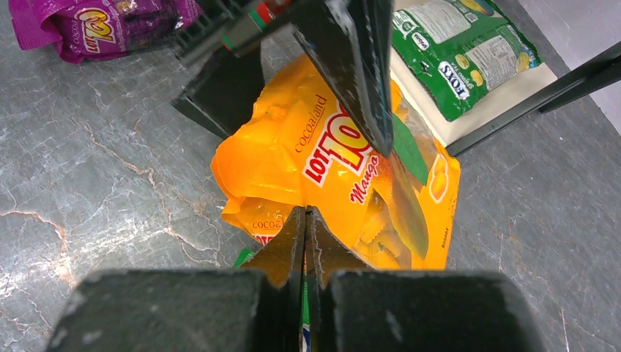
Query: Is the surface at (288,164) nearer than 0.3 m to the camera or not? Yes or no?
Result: yes
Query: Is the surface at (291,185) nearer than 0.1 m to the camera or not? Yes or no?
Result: no
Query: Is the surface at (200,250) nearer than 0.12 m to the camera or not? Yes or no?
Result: no
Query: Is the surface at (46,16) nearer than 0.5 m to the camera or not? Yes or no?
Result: yes
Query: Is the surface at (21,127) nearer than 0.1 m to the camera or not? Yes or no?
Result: no
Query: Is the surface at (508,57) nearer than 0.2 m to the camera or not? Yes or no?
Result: no
